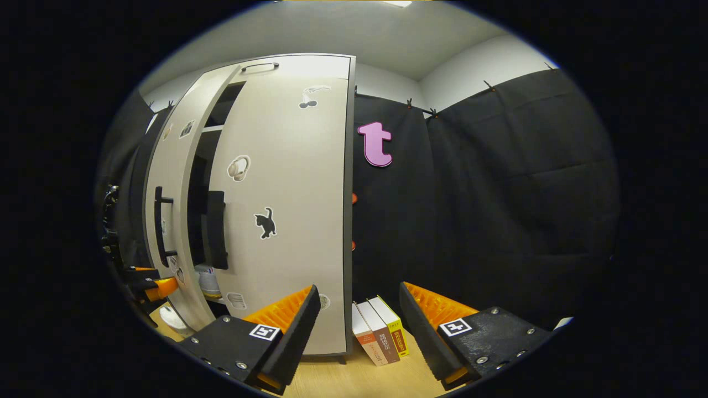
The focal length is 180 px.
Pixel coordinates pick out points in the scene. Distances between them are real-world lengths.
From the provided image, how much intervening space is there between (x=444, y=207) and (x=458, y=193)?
4.67 inches

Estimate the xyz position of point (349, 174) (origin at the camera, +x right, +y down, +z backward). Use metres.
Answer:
(-0.011, -0.058, -0.309)

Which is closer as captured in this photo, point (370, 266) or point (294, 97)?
point (294, 97)

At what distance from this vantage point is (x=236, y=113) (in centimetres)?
24.8

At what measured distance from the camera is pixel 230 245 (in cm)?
23.5

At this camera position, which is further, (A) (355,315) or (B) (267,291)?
(A) (355,315)

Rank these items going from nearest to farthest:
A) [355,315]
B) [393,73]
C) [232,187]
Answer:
[232,187]
[355,315]
[393,73]

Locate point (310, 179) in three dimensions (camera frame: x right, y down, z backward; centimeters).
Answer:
(-7.6, -4.5, -28.8)

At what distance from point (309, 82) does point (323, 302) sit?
0.531 m

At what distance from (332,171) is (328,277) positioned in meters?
0.214

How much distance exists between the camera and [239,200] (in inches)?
9.69

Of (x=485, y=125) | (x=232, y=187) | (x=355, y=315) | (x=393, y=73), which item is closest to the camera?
(x=232, y=187)

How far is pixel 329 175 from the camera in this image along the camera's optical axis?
0.299 meters

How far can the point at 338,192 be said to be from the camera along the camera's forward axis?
30.2 centimetres

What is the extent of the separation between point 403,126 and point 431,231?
2.174 feet

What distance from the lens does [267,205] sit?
263 millimetres

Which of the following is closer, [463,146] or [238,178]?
[238,178]

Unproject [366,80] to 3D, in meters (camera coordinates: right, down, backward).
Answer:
(0.107, -1.341, -1.319)

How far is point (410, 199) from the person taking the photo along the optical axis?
31.87 inches

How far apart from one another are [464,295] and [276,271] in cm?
84.9

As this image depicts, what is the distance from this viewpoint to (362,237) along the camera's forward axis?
0.729 metres

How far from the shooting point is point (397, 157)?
822 millimetres

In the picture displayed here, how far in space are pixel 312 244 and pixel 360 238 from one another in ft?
1.513
